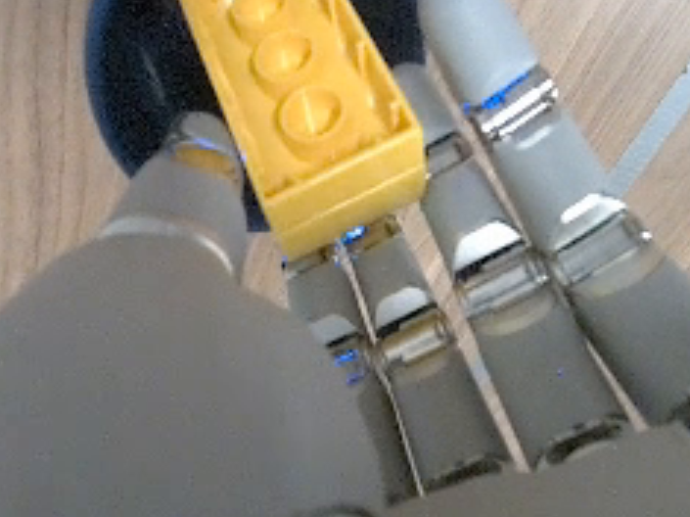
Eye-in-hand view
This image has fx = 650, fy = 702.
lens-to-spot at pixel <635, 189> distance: 37.0 centimeters
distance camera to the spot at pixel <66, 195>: 27.9 centimeters
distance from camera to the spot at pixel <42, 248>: 29.0 centimeters
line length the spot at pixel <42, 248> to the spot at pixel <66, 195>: 2.9 centimeters
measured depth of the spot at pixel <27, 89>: 24.9 centimeters
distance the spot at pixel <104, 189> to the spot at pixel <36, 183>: 2.7 centimeters
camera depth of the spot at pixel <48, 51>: 24.2 centimeters
